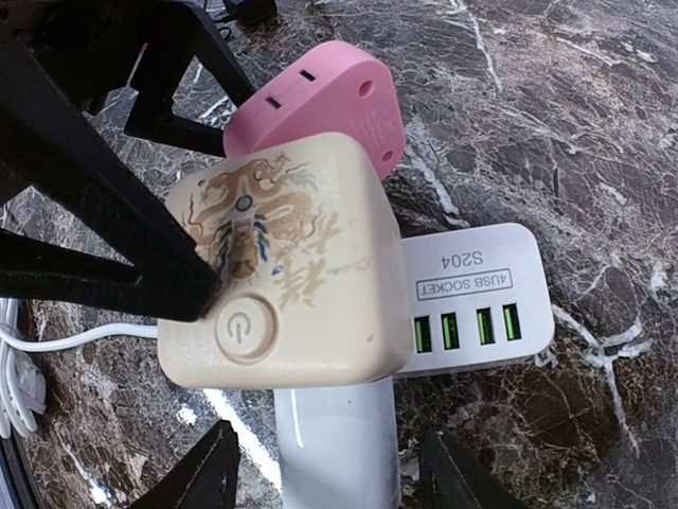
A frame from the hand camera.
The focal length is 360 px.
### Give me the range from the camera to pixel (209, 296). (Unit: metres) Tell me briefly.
The z-distance from the camera to pixel (209, 296) is 0.072m.

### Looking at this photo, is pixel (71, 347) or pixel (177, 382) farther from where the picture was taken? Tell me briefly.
Between pixel (71, 347) and pixel (177, 382), the more distant from the lens is pixel (71, 347).

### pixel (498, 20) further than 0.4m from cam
nope

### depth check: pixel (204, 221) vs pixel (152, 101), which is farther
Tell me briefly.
Of pixel (204, 221) and pixel (152, 101), the one with the larger depth is pixel (152, 101).

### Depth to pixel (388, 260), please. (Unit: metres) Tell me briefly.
The estimated depth of pixel (388, 260) from the camera is 0.078m.

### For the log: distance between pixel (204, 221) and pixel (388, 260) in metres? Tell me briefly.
Pixel (204, 221) and pixel (388, 260) are 0.044m apart.

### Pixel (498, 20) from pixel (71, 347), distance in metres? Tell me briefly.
In the real scene, pixel (498, 20) and pixel (71, 347) are separated by 0.380m, point to point.

